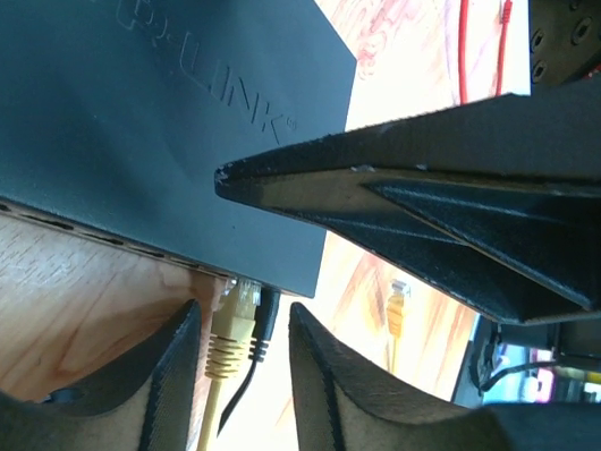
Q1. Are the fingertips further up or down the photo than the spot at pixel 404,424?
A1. up

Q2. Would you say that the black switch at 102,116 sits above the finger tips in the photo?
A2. yes

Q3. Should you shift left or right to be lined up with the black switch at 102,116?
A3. left

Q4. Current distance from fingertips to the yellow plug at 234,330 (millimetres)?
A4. ~6 mm

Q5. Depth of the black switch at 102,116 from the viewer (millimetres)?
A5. ~92 mm

